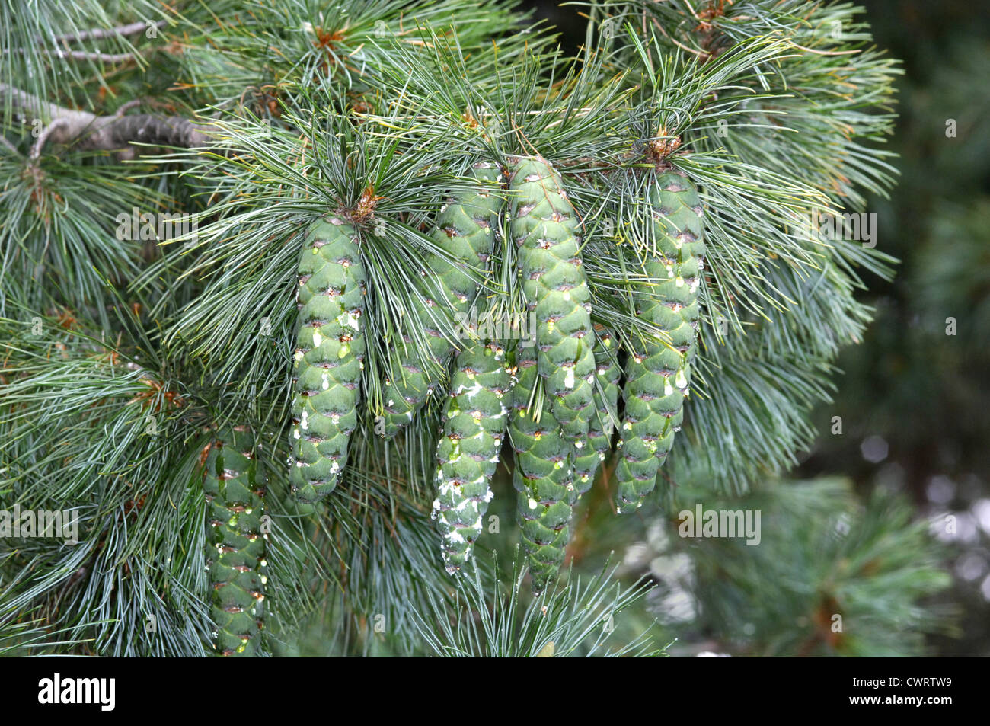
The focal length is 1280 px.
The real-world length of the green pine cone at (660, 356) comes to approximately 165 mm.
